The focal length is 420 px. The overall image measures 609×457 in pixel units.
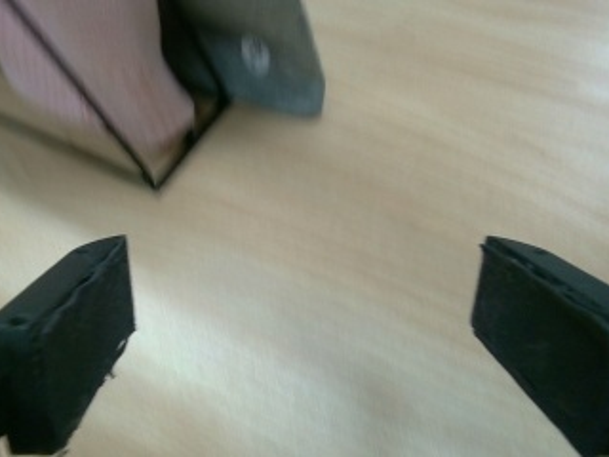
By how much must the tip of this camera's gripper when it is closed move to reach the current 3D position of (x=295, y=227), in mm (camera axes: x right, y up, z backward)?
(-3, 7, -67)

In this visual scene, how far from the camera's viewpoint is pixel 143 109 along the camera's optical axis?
0.171 m

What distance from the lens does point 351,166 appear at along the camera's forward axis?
202mm

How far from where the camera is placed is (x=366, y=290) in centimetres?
16.4

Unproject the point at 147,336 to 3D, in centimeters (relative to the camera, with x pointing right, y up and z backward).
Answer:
(-5.8, -4.0, -14.8)

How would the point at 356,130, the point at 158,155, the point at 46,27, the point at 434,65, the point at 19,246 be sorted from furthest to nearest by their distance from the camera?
the point at 434,65 → the point at 356,130 → the point at 158,155 → the point at 19,246 → the point at 46,27

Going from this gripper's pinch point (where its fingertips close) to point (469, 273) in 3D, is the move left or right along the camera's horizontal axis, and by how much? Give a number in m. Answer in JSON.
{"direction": "right", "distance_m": 0.067}

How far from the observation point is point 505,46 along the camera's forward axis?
0.264m

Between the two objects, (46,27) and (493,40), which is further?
(493,40)

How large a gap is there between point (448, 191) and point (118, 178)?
0.509ft

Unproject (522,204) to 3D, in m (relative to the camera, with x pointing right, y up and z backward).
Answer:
(0.099, 0.011, -0.197)

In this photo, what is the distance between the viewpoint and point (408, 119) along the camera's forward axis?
0.224m

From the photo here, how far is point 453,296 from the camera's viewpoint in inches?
6.50

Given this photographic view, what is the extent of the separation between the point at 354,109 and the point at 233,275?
0.117 m

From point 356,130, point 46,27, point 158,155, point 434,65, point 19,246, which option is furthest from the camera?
point 434,65

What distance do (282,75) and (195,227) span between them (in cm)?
8.5

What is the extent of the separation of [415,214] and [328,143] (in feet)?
0.186

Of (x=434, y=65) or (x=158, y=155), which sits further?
(x=434, y=65)

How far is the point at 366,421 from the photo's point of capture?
0.139 meters

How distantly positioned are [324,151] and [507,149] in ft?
0.301

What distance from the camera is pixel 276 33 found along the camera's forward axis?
17.8cm

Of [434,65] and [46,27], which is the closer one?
[46,27]

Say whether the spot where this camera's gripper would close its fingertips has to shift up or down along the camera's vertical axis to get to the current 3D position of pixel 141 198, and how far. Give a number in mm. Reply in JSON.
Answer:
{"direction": "up", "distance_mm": 20}

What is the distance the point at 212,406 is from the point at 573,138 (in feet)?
0.711

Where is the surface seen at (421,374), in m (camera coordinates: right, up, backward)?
(0.040, -0.051, -0.148)

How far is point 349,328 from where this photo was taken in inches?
6.11

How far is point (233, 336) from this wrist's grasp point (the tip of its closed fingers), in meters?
0.056
